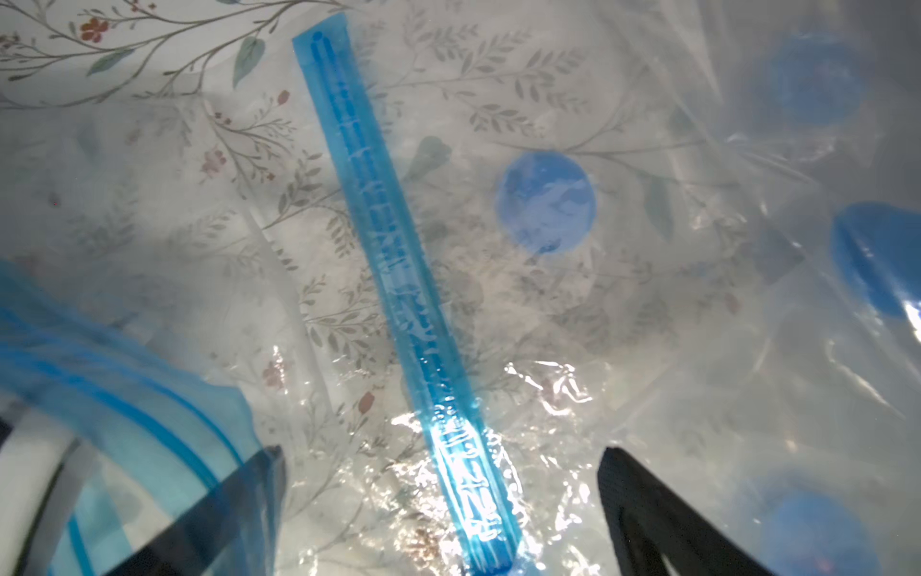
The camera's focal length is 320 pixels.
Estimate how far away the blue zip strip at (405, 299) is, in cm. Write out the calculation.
Actual size ~ 2.9 cm
Opposite edges: (382, 307), (435, 290)
Apparent size = sqrt((435 - 382)**2 + (307 - 290)**2) = 56 px
Depth = focal length * actual size / apparent size = 320 * 2.9 / 56 = 16.6 cm
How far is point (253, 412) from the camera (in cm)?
16.1
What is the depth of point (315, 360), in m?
0.17
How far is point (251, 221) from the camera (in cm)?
17.6
